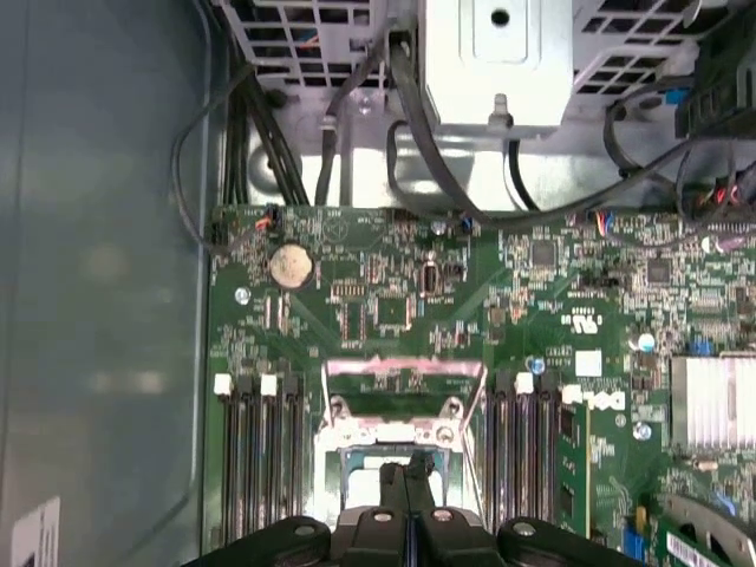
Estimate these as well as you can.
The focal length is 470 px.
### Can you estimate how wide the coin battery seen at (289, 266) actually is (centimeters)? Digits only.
2.1

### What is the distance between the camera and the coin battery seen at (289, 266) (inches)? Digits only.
8.8

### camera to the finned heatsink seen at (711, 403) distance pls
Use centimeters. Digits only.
22.0

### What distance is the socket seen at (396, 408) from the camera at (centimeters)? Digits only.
22.6

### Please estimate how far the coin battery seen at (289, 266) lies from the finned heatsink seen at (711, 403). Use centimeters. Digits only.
21.0

